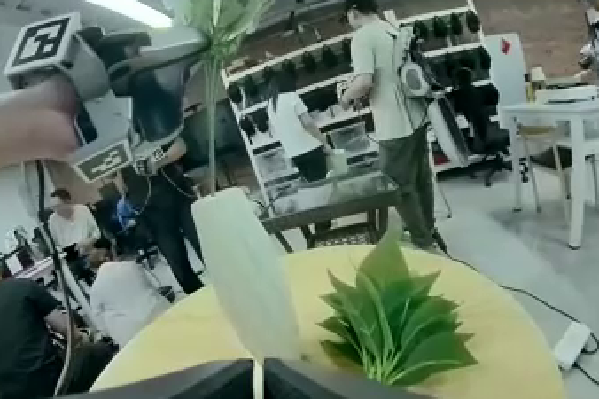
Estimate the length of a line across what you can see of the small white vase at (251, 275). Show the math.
Real size ~ 6.7 cm
Endpoints: (213, 285), (283, 267)
Size in pixels = sqrt((283 - 213)**2 + (285 - 267)**2) = 72 px
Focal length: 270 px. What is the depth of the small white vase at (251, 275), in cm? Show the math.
Distance = focal length * real size / size in pixels = 270 * 6.7 / 72 = 25.1 cm
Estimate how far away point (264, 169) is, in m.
3.18
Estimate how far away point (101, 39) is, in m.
0.19
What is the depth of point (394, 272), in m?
0.24
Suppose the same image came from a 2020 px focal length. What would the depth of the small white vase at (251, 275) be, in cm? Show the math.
Distance = focal length * real size / size in pixels = 2020 * 6.7 / 72 = 188.0 cm
